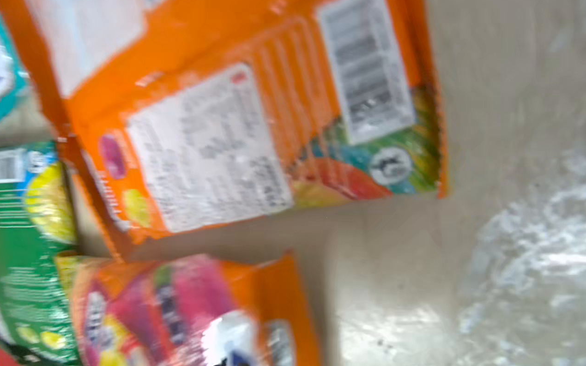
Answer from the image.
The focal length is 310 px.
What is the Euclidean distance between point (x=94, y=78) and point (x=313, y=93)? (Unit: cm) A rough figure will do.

9cm

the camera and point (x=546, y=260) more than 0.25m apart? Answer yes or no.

no

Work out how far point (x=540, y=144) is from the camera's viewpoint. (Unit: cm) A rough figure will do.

10cm

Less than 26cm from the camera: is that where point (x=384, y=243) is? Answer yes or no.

yes

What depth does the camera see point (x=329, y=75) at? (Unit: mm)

93mm

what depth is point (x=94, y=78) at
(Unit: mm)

112mm

